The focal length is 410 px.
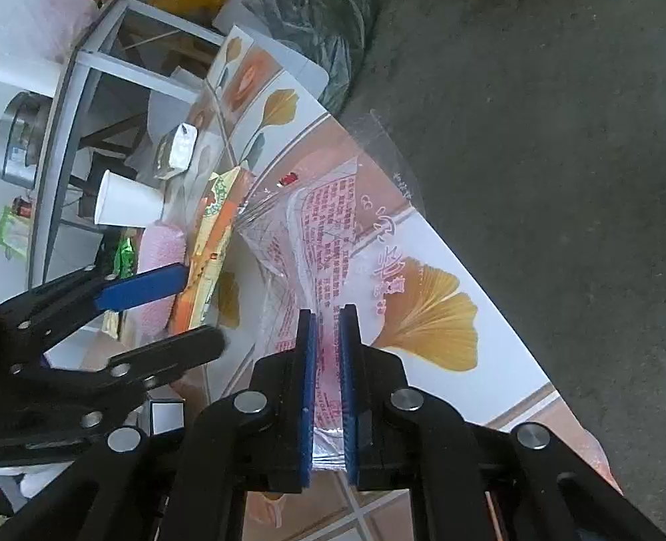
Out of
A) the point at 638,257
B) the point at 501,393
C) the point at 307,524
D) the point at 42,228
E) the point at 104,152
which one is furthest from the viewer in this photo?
the point at 104,152

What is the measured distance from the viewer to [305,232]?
0.205 m

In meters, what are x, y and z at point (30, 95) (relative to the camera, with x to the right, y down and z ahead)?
(-0.939, -0.512, 0.931)

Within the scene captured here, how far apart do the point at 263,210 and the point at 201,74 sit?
56.69 inches

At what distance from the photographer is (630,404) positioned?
0.418 m

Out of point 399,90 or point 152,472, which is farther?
point 399,90

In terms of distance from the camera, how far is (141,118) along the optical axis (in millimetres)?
1712

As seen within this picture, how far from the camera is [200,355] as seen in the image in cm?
17.7

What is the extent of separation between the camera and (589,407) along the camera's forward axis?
0.467 m

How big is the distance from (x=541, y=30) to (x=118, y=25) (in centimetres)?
116.5

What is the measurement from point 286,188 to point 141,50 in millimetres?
1776

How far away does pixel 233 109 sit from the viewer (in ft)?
1.135

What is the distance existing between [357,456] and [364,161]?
0.157m

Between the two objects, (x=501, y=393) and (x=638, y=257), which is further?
(x=638, y=257)

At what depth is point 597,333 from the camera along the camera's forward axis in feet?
1.578

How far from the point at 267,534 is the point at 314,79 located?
1.927ft

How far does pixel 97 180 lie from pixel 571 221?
2.080 metres

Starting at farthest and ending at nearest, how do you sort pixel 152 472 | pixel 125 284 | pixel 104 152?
pixel 104 152
pixel 125 284
pixel 152 472

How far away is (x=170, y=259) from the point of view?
345 millimetres

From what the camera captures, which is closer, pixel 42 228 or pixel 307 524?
pixel 307 524

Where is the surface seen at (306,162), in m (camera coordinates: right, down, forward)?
(-0.015, -0.062, 0.229)

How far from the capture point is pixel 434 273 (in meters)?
0.154

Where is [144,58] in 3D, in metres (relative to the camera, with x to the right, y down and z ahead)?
(-0.857, -0.939, 1.540)
